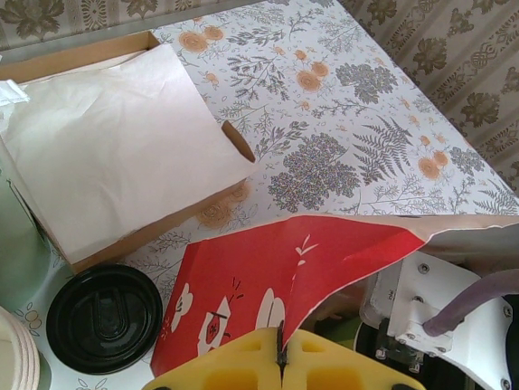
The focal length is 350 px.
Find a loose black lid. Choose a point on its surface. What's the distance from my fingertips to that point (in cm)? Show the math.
Where the fingertips would meet: pixel (281, 346), depth ~ 9.4 cm
Loose black lid: pixel (104, 317), depth ~ 30.6 cm
Ahead = object depth - fingertip depth = 30.6 - 9.4 = 21.2 cm
Right of the fingertips ~ -15.0 cm
Down from the fingertips ~ 5.3 cm
Total distance = sqrt(ahead**2 + right**2 + down**2) = sqrt(21.2**2 + (-15.0)**2 + 5.3**2) = 26.5 cm
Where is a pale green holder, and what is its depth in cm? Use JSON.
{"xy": [4, 226], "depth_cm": 22.2}
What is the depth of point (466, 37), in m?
0.618
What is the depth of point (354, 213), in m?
0.478
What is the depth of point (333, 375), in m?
0.072
